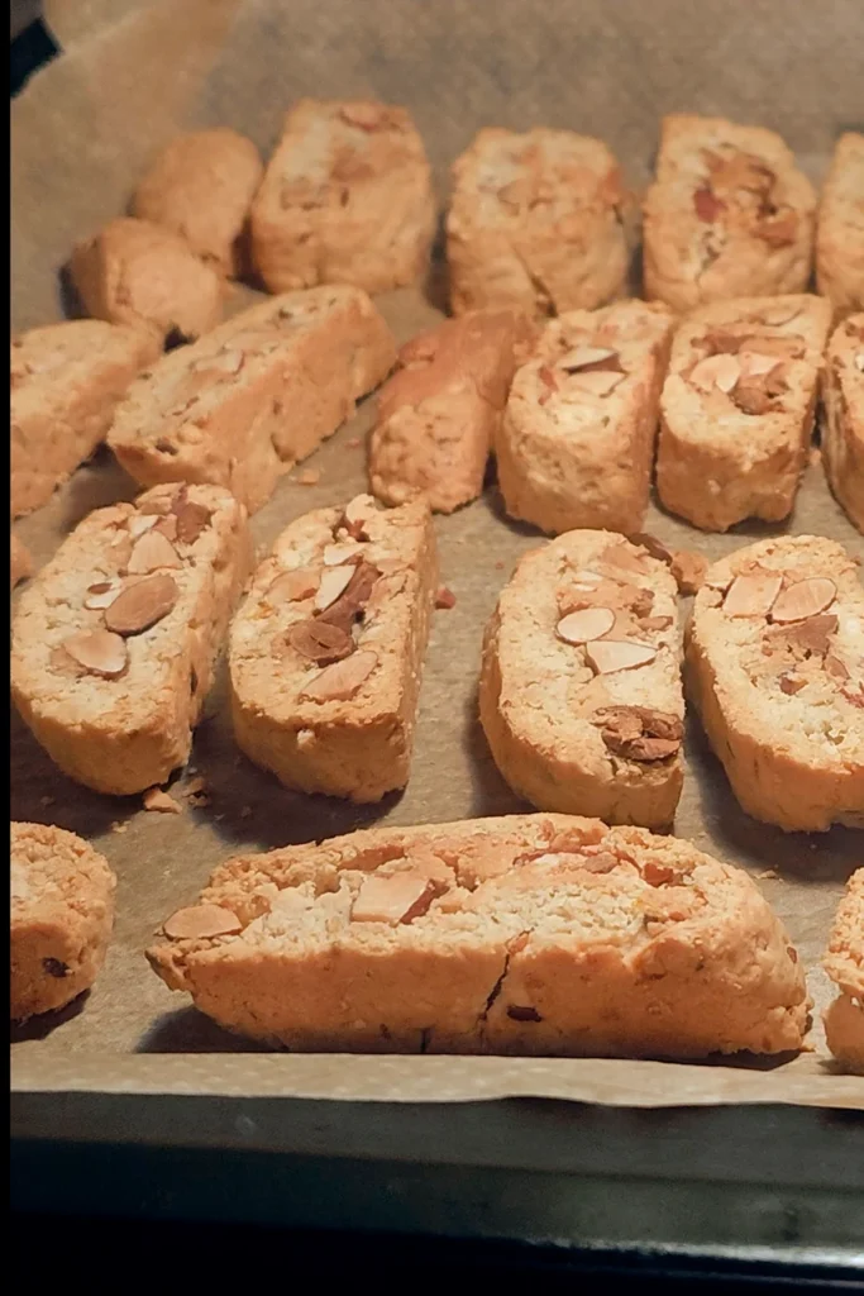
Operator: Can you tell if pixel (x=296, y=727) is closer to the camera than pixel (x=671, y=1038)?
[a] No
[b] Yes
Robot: [a]
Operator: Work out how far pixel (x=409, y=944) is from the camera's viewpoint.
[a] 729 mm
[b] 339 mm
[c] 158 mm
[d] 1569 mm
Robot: [b]
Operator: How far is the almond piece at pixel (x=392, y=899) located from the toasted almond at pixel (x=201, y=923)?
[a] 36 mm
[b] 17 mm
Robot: [a]
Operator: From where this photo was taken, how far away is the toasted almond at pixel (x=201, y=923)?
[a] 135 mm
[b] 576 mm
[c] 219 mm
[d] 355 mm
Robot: [d]
